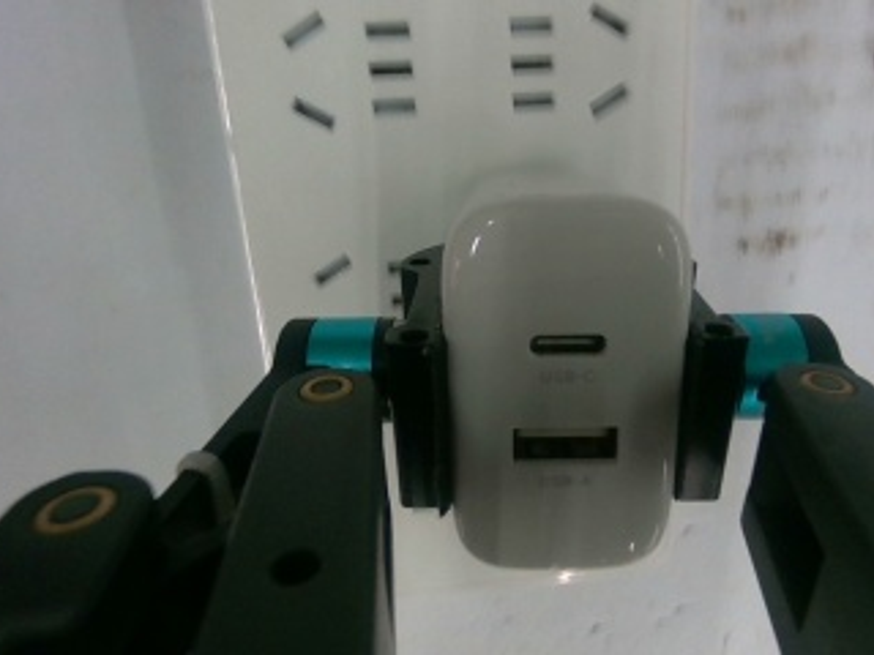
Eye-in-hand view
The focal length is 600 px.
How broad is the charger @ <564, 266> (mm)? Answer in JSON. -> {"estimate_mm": 31}
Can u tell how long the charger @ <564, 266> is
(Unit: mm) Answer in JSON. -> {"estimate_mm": 54}
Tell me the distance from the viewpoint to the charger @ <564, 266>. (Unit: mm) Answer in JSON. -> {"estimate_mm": 77}
